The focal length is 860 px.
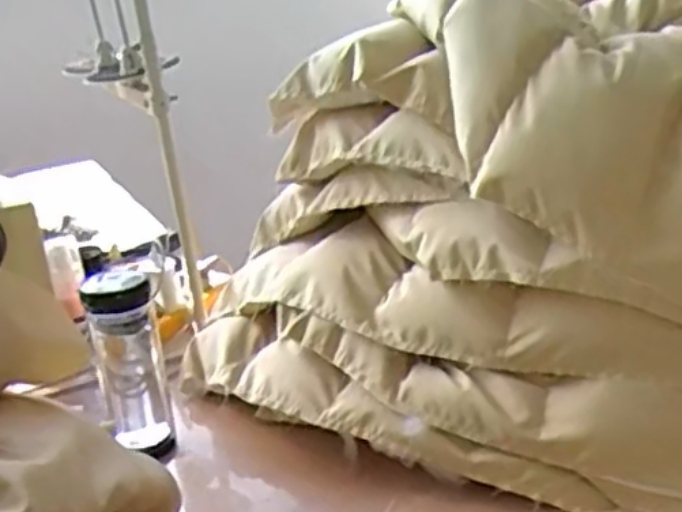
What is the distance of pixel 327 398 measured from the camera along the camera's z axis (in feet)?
2.649

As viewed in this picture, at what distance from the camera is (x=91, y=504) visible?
518 mm

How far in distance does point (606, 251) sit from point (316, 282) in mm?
289

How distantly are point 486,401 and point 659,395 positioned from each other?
13.9 cm

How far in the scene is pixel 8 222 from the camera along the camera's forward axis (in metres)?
1.079

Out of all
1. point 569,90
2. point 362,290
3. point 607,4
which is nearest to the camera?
point 569,90

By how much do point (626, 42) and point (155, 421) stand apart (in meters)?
0.568

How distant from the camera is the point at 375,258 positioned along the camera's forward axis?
2.840 feet

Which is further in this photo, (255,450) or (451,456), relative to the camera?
(255,450)

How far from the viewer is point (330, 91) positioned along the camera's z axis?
90.7cm

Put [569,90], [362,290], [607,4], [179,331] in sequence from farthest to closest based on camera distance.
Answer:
[179,331], [607,4], [362,290], [569,90]

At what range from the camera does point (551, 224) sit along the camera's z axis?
0.716 metres

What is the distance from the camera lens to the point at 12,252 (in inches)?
43.11

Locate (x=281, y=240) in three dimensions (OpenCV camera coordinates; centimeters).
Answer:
(-7.0, -1.8, 100.5)

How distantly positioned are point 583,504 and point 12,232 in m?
0.762

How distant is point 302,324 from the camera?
850 mm

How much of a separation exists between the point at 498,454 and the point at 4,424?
0.398m

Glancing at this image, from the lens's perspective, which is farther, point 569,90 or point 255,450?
point 255,450

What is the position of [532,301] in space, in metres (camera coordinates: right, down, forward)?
(0.163, 0.039, 0.732)

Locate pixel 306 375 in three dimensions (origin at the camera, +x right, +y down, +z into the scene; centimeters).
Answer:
(-3.3, 11.5, 82.8)

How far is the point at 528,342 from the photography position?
73.8 centimetres

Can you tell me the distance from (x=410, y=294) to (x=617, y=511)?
261 millimetres

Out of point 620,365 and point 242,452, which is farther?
point 242,452
